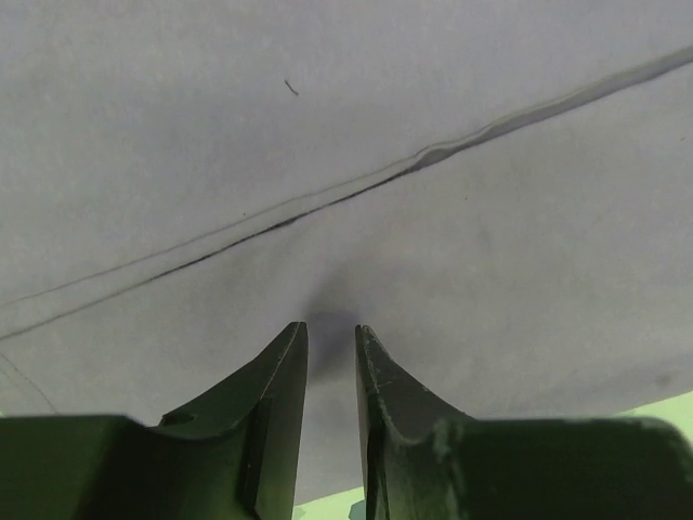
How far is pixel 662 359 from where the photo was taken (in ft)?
0.545

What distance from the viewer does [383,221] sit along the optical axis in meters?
0.156

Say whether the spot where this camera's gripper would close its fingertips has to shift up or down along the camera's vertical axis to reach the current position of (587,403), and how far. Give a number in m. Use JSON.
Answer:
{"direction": "down", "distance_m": 0.034}

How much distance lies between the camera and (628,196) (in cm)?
14.9

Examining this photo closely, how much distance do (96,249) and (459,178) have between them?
0.467 feet

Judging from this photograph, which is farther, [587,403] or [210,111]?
[587,403]

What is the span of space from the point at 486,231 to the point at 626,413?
0.100m

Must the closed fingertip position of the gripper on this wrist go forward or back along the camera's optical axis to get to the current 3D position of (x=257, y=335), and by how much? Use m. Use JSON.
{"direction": "forward", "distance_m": 0.024}

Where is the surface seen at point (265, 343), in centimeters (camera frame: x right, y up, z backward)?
(-3.6, -3.3, -17.4)

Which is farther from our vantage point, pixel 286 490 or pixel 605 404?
pixel 605 404

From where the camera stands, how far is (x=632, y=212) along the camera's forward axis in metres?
0.151

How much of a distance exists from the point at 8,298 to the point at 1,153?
0.060 metres

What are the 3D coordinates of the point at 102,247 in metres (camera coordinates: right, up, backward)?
(-0.099, 0.006, -0.165)

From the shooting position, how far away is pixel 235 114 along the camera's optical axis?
14.8cm

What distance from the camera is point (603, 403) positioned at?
0.568ft

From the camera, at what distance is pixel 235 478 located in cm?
6.2

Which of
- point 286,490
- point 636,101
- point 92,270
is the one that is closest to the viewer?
point 286,490

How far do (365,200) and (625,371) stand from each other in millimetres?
125

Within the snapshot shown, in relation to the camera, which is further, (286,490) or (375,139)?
(375,139)

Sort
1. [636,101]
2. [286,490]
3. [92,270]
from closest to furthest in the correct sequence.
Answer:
[286,490]
[636,101]
[92,270]

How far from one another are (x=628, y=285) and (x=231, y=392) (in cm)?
14.9

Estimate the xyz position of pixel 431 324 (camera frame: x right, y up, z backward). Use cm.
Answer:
(3.1, -2.4, -16.7)

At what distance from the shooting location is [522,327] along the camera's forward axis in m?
0.166

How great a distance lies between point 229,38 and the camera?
141 mm

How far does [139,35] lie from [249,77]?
0.131 feet

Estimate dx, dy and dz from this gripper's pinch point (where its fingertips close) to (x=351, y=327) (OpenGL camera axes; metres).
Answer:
(0.007, -0.001, -0.021)

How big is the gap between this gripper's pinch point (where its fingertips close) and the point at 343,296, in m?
0.021
